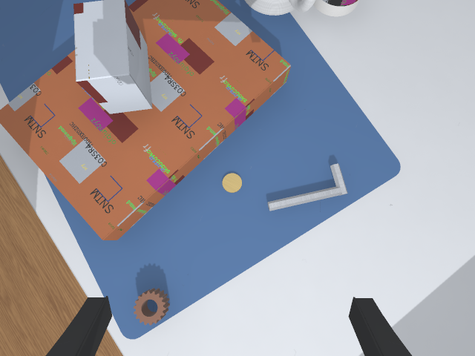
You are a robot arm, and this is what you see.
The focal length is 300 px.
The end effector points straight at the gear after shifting 8 cm to the left and 13 cm down.
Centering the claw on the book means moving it 7 cm to the left and 1 cm up.
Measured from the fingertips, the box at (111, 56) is 20 cm away.
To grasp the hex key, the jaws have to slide right.
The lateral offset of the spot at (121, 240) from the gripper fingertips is 11 cm to the left.
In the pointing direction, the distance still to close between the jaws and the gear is 11 cm.
